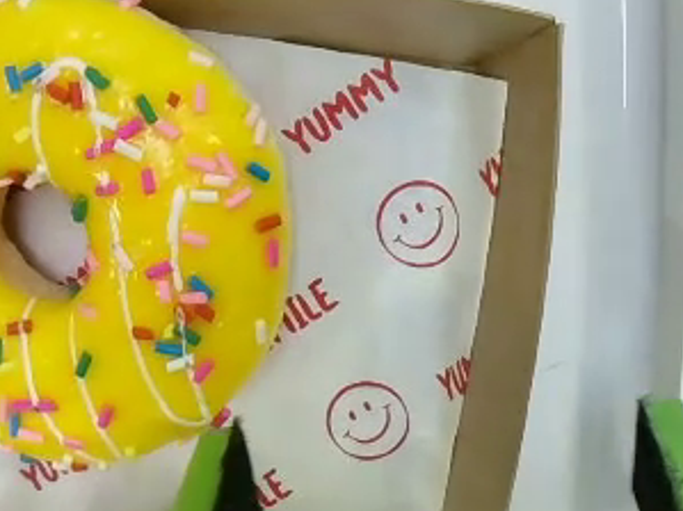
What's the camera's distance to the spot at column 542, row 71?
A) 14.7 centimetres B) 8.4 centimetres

A

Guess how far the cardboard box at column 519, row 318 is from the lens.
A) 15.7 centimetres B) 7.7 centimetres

A

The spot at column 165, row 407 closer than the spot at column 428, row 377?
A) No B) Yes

B

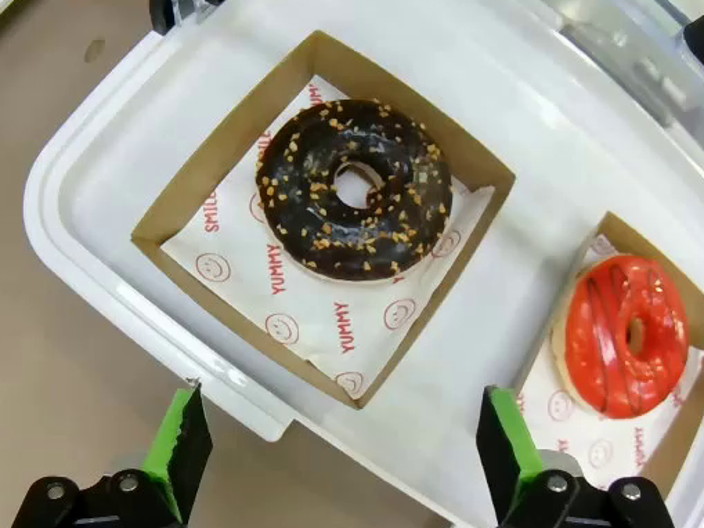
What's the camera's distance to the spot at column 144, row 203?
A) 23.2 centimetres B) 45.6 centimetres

A

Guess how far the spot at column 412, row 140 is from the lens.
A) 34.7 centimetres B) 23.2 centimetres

B

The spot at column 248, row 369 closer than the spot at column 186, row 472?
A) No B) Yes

A

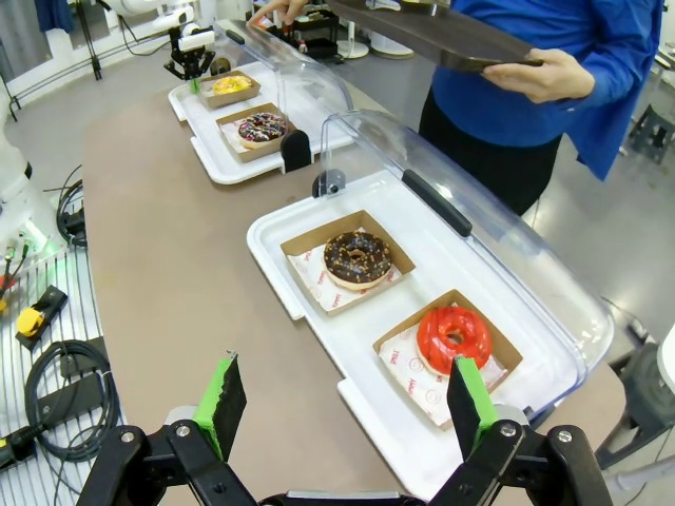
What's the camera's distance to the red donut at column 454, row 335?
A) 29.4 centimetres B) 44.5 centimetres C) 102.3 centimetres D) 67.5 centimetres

B

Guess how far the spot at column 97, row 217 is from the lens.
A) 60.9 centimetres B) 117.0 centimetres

A

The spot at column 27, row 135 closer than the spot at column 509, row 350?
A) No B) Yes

A

